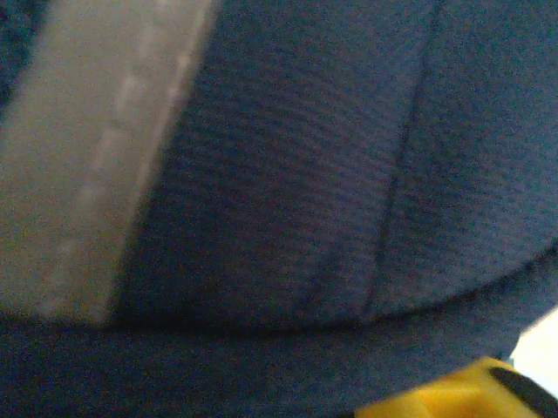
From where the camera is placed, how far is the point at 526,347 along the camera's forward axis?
249 millimetres
